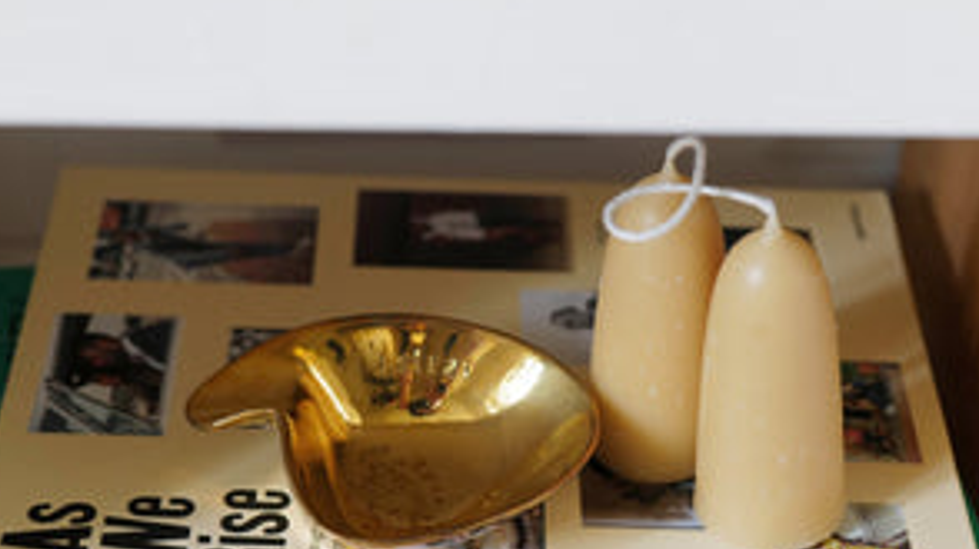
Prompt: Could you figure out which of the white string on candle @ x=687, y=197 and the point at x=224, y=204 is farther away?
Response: point at x=224, y=204

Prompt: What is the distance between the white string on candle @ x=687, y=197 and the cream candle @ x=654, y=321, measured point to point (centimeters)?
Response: 4.1

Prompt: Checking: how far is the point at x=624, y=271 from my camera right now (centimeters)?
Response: 71.1

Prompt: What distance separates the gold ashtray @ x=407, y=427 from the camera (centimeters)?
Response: 74.9

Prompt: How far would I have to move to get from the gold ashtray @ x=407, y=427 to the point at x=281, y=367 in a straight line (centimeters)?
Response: 3.8

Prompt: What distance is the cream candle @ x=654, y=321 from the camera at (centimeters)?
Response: 71.5

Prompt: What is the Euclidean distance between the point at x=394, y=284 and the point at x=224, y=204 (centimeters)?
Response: 6.6

